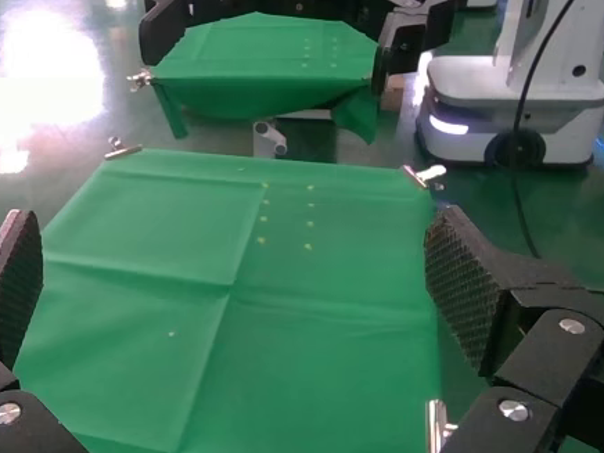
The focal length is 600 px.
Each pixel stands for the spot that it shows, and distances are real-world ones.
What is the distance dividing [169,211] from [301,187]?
8.96 inches

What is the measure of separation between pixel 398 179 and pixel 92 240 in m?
0.524

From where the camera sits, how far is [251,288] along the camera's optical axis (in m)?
0.823

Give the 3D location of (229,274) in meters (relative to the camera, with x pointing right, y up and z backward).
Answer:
(-0.104, -0.067, -0.840)

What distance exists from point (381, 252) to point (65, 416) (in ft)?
1.602

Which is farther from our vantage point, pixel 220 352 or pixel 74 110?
pixel 74 110

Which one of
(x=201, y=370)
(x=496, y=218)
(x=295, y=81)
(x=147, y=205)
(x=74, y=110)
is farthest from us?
(x=74, y=110)

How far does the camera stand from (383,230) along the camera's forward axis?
95.1 centimetres

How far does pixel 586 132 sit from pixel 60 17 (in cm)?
319.5

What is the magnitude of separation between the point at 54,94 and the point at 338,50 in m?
1.792

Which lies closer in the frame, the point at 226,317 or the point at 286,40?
the point at 226,317

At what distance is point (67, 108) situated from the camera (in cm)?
271.4

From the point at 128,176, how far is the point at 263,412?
0.524m

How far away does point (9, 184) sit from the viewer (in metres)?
2.170

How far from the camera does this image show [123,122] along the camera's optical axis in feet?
8.635

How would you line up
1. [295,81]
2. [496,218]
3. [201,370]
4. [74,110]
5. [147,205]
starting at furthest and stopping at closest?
[74,110], [496,218], [295,81], [147,205], [201,370]

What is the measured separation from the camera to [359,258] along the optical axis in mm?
894

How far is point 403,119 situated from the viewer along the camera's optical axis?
256.3cm

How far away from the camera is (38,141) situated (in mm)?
2441

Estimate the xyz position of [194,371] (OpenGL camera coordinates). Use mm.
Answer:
(-127, -170, -701)

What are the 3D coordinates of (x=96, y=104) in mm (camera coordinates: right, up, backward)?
(-992, 588, -2770)

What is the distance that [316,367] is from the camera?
727mm
